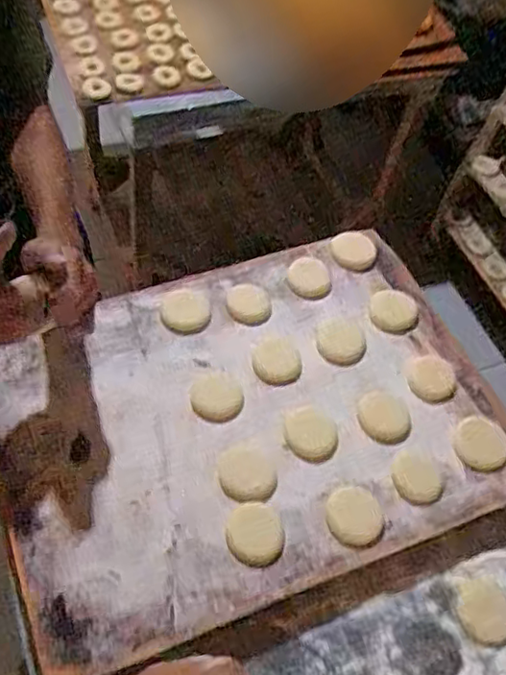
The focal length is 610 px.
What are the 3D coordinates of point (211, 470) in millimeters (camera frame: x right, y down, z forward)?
(-48, 153, 697)

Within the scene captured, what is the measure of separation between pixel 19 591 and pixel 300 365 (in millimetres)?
425

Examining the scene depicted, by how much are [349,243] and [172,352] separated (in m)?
0.311

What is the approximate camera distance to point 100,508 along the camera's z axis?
0.651 meters

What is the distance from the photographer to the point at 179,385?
2.499ft

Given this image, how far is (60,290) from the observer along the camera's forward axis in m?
0.602

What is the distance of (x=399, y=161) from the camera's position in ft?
6.745

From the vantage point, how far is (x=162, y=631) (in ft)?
1.953

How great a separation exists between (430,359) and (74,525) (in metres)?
0.490

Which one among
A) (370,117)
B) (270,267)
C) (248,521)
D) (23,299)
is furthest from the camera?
(370,117)

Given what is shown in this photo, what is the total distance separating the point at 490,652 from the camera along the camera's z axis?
66.6 cm

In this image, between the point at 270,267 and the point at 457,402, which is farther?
the point at 270,267

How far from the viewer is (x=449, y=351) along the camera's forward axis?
835 millimetres

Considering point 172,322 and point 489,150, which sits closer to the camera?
point 172,322

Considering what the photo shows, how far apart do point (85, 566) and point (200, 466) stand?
16.7cm

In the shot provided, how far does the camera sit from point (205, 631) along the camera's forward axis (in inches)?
24.02

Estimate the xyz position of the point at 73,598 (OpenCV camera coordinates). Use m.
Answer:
(-0.182, 0.265, 0.595)

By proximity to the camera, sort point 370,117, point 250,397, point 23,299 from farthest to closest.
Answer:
point 370,117, point 250,397, point 23,299

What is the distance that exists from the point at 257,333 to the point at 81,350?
231mm

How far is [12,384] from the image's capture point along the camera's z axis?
28.61 inches

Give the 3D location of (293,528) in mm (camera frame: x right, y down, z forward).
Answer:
(44, 212, 669)

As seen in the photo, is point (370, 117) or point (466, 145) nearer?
point (370, 117)

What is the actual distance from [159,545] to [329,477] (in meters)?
0.212
